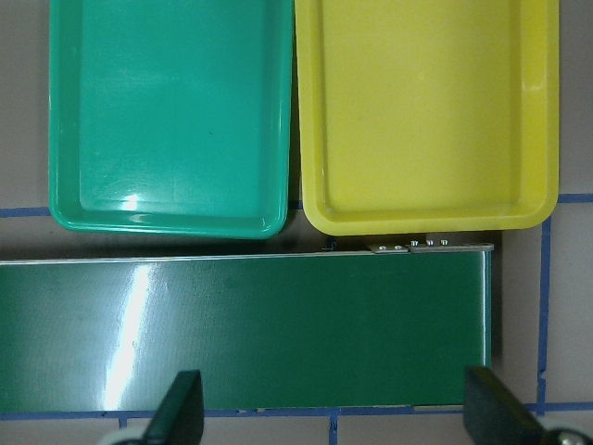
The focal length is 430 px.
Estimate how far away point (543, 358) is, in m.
0.485
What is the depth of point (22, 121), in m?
0.470
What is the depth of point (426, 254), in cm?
40.9
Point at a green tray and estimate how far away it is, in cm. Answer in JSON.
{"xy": [170, 92], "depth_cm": 46.5}
